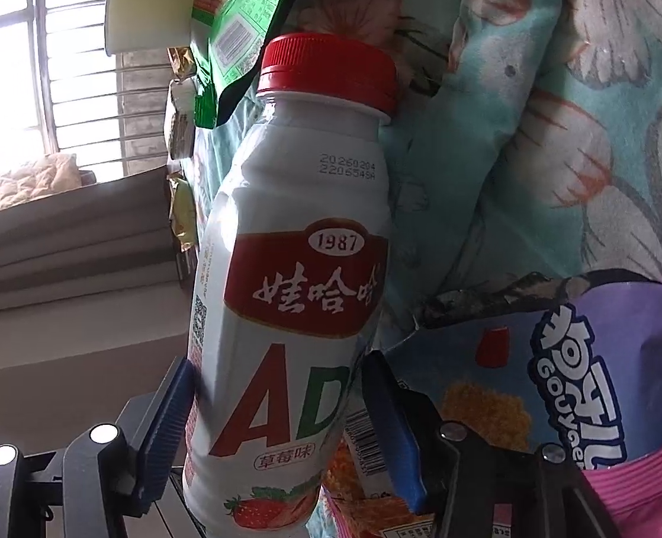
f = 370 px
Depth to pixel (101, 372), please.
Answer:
It's roughly 111.5 centimetres from the lens.
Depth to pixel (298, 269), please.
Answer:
It's roughly 8.4 centimetres from the lens.
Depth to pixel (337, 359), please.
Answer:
It's roughly 9.4 centimetres from the lens.
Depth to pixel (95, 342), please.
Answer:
It's roughly 107.6 centimetres from the lens.
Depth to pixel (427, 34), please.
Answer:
It's roughly 8.7 centimetres from the lens.
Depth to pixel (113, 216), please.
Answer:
It's roughly 123.1 centimetres from the lens.
